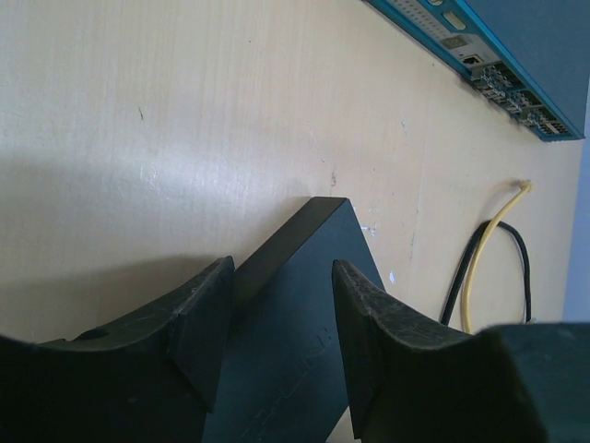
Question: Distance of the spot at pixel [536, 250] relative to the spot at pixel [134, 94]? [millimeters]
Answer: That's roughly 576 millimetres.

Question: depth of the spot at pixel [134, 94]
[millimeters]
Answer: Around 132 millimetres.

Question: Give the 3D distance separating the spot at pixel [401, 227] and the spot at pixel [342, 401]. [millimeters]
Answer: ~129 millimetres

